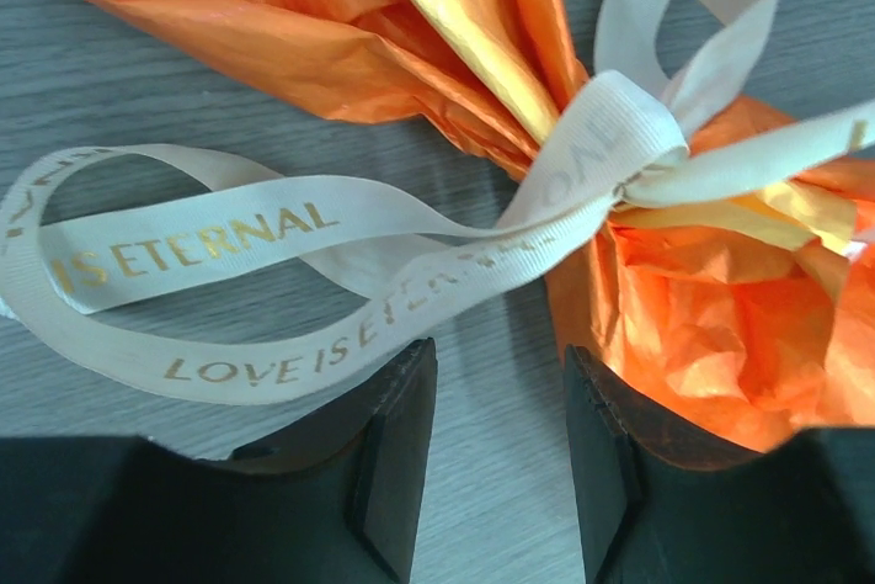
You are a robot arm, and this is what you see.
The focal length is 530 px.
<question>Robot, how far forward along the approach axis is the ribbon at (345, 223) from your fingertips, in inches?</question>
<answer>around 1.2 inches</answer>
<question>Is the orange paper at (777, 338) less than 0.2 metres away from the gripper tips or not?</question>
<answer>yes</answer>
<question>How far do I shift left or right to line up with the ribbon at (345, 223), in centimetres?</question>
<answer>left: 4.3 centimetres</answer>
